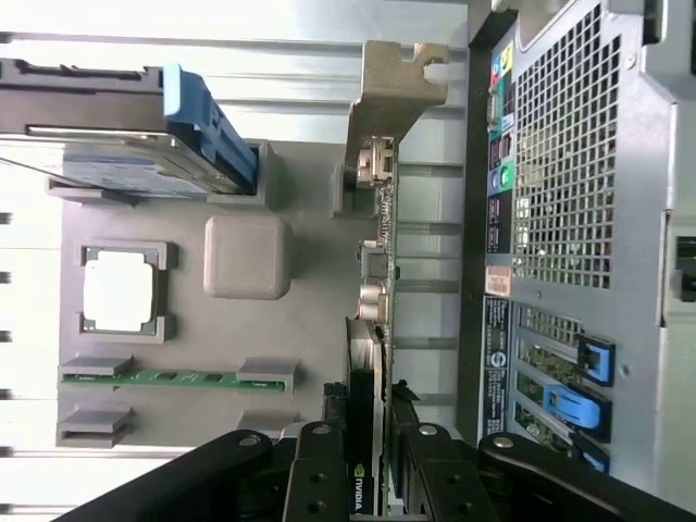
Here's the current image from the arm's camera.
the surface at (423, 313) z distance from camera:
0.30 m.
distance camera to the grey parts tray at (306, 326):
0.29 m.
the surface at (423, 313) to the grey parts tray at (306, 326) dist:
0.08 m.
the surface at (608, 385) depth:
0.15 m.
